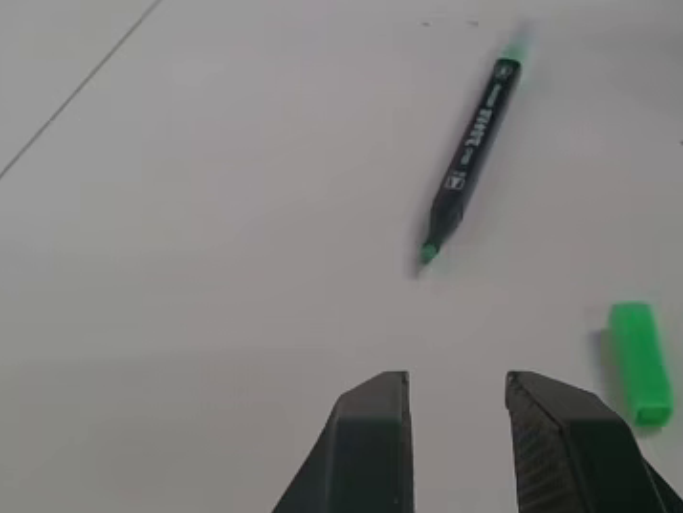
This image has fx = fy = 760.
1. How much extra distance from the camera does the cap near [639, 364] have compared with the spot at [316, 469]?
4.4 inches
2. Tell me the distance from the viewpoint to the marker near [467, 144].
9.7 inches
3. Figure out whether the spot at [548, 356] or the spot at [27, 148] is nearer the camera.
The spot at [548, 356]
4. Which is more close to camera, the spot at [494, 35] or the spot at [375, 473]?
The spot at [375, 473]
5. Measure how far the marker near [467, 144] and the cap near [639, 364] are from each other.
3.8 inches
6. I need to know if the spot at [592, 247] is closer than 4 inches to the camera. (Y/N)
N
